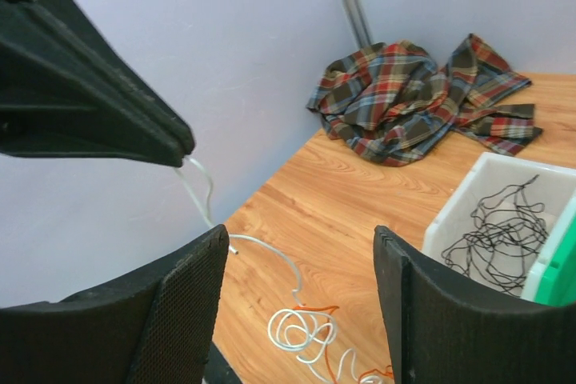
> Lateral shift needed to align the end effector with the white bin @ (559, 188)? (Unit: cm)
Right 28.1 cm
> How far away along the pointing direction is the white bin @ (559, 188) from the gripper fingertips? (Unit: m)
0.170 m
